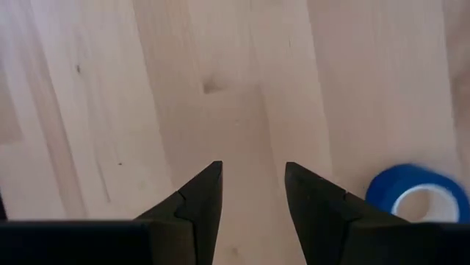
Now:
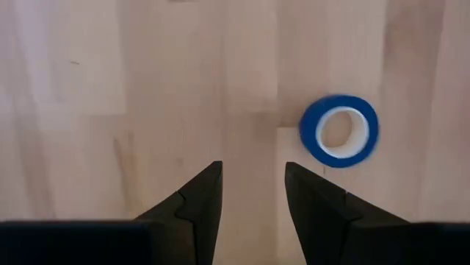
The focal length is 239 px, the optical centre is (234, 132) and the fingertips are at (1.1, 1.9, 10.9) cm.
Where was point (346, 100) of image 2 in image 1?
[422, 175]
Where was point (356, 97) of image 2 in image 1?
[434, 170]
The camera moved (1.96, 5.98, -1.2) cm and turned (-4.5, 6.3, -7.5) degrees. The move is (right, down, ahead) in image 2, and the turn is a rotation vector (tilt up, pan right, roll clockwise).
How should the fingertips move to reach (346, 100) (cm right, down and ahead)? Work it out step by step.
Same point in image 1: (422, 175)
Lens distortion: small
Corrected for the turn = (422, 175) rotated by (4.5, -6.3, 7.5) degrees = (375, 174)
Shift in y = 174 - 100 = 74 px
Pixels from centre = 174 - 132 = 42 px
Depth = (focal length * move down - pixels from centre * move ahead) / shift = (239 * 5.98 - 42 * (-1.2)) / 74 = (1429.22 - (-50.4)) / 74 = 1479.62 / 74 = 20.0 cm
Right of the camera = (x - centre x) * depth / focal length = (346 - 234) * 20.0 / 239 = 9.4 cm
Down from the camera = (y - centre y) * depth / focal length = (100 - 132) * 20.0 / 239 = -2.7 cm
From the fingertips = (right, down, depth) - fingertips = (9.4, -2.7, 20.0) - (1.1, 1.9, 10.9) = (8.3, -4.6, 9.1) cm
If I closed now, would that point be between the fingertips? no
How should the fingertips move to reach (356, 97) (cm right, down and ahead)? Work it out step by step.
Same point in image 1: (434, 170)
Lens distortion: small
Corrected for the turn = (434, 170) rotated by (4.5, -6.3, 7.5) degrees = (386, 171)
Shift in y = 171 - 97 = 74 px
Pixels from centre = 171 - 132 = 39 px
Depth = (focal length * move down - pixels from centre * move ahead) / shift = (239 * 5.98 - 39 * (-1.2)) / 74 = (1429.22 - (-46.8)) / 74 = 1476.02 / 74 = 19.9 cm
Right of the camera = (x - centre x) * depth / focal length = (356 - 234) * 19.9 / 239 = 10.2 cm
Down from the camera = (y - centre y) * depth / focal length = (97 - 132) * 19.9 / 239 = -2.9 cm
From the fingertips = (right, down, depth) - fingertips = (10.2, -2.9, 19.9) - (1.1, 1.9, 10.9) = (9.1, -4.8, 9.0) cm
If I closed now, would that point be between the fingertips? no
